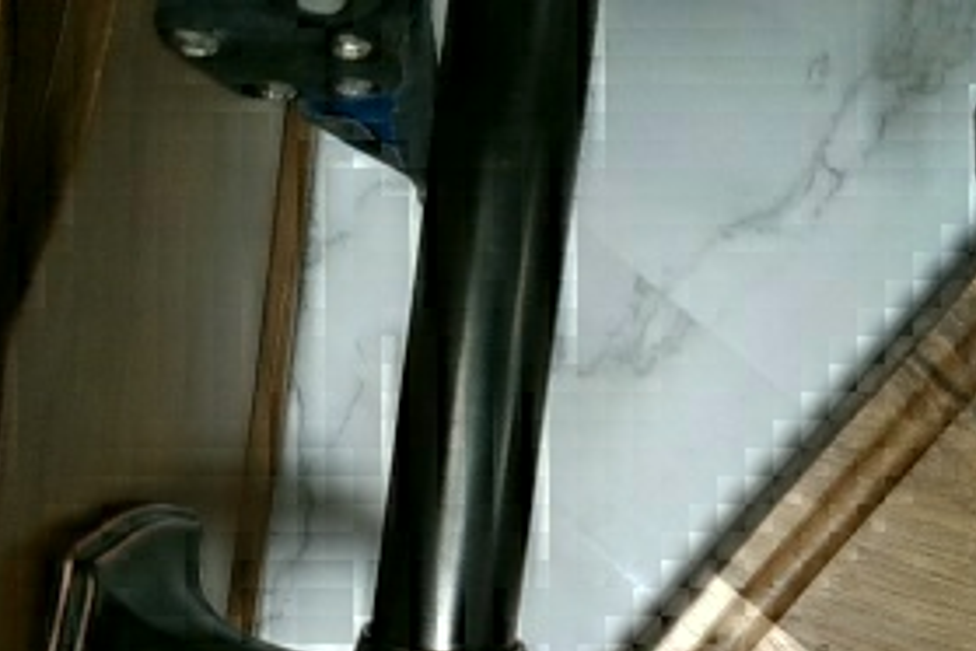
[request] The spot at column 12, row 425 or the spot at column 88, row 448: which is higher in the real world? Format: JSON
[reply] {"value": "spot at column 12, row 425"}
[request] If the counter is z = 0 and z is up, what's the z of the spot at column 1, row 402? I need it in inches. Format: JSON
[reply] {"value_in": 4.5}
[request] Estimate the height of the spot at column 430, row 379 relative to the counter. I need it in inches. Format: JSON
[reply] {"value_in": 3.3}
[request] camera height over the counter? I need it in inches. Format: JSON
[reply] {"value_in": 9.0}
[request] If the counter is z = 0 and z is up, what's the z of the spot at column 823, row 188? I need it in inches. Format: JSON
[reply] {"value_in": 0.0}
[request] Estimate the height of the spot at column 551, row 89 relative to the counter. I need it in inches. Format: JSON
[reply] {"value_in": 3.4}
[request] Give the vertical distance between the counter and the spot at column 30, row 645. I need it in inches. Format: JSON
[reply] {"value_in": 3.9}
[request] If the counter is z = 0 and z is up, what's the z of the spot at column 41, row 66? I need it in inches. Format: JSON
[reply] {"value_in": 4.5}
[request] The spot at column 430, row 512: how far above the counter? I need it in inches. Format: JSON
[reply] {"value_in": 3.3}
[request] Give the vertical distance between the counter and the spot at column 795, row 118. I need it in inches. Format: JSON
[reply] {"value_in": 0.0}
